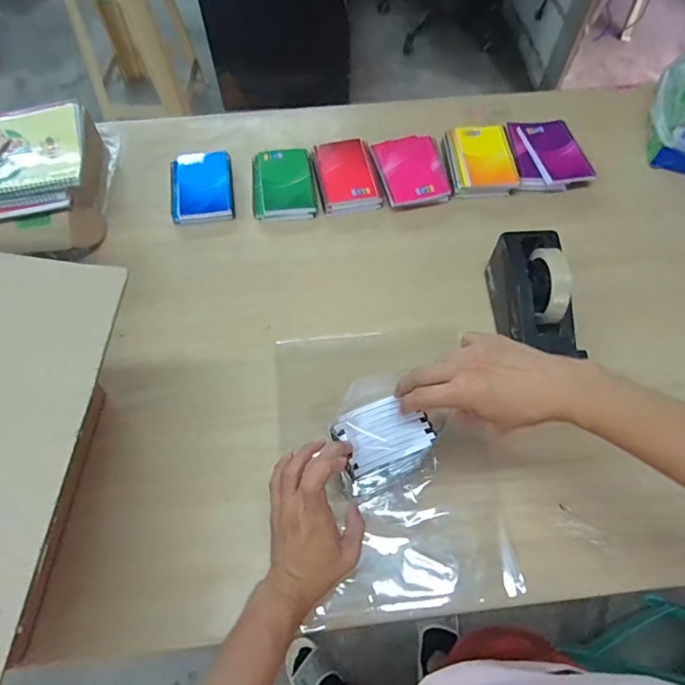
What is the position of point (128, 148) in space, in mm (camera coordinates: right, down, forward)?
(-389, -351, 871)

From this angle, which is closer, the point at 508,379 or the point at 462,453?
the point at 508,379

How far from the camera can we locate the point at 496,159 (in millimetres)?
810

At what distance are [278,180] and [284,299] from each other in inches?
8.59

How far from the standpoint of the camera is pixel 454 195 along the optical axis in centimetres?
79.4

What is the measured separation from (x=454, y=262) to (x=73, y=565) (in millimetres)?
651

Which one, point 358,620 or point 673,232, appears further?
point 673,232

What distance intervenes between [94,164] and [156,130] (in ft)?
0.509

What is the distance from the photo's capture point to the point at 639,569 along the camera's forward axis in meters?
0.516

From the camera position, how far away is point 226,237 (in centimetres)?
75.4

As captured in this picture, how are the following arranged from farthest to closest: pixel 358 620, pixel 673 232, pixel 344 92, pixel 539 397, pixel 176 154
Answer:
pixel 344 92
pixel 176 154
pixel 673 232
pixel 358 620
pixel 539 397

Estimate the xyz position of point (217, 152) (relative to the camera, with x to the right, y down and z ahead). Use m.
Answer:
(-0.212, -0.323, 0.818)

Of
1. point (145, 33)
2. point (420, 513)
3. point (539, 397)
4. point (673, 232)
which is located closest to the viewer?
point (539, 397)

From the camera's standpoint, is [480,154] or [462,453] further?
[480,154]

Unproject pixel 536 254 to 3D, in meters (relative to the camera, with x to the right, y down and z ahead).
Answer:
(0.251, -0.113, 0.620)

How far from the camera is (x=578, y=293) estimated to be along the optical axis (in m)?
0.698

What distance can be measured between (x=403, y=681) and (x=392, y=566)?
0.947 meters

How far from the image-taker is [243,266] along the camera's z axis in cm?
72.5

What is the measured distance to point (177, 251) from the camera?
74.2cm

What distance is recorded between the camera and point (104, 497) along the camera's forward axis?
0.580 metres

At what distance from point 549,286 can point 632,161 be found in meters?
0.424

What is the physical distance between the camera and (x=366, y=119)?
2.911 ft

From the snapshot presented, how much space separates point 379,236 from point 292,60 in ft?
6.591
